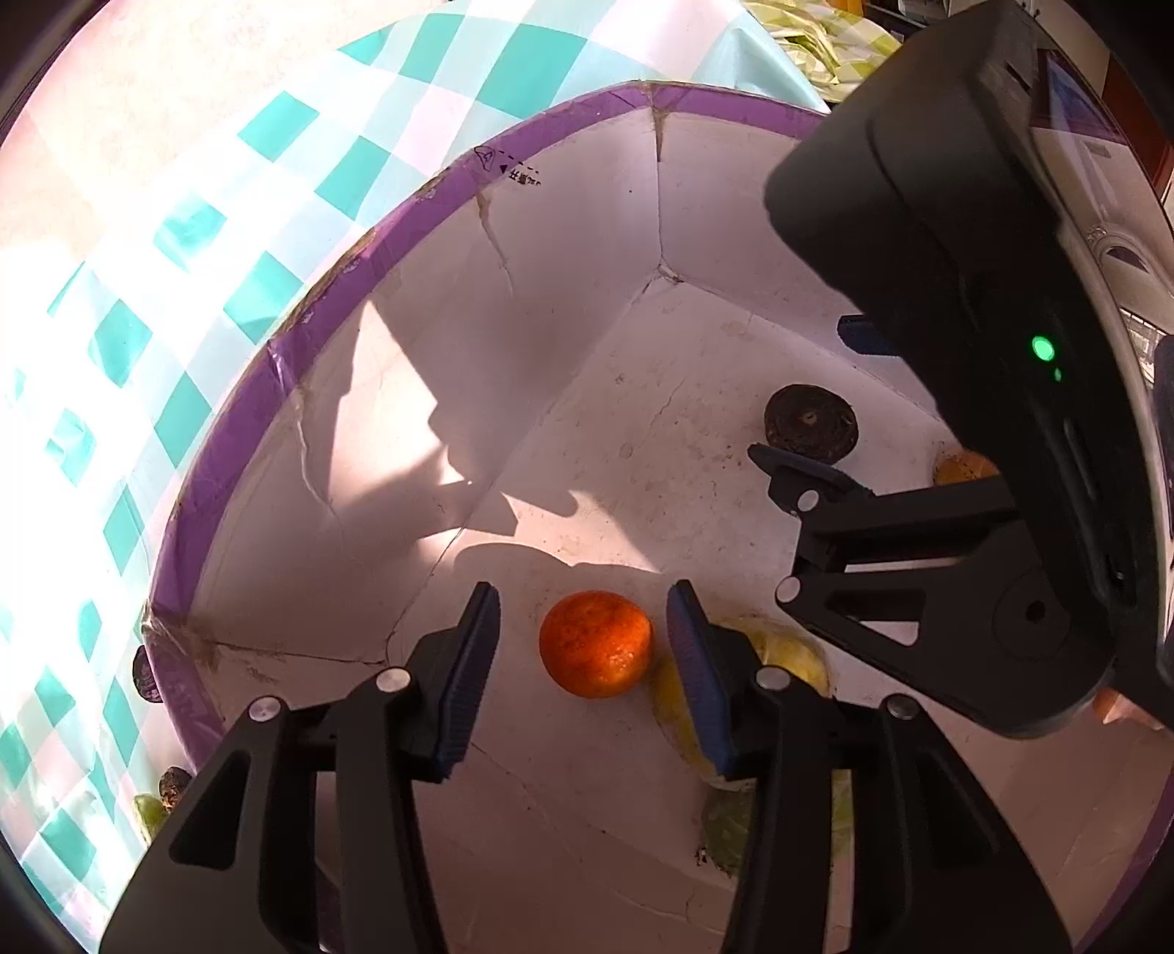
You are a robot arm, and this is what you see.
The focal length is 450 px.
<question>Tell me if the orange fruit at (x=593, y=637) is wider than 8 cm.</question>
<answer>no</answer>
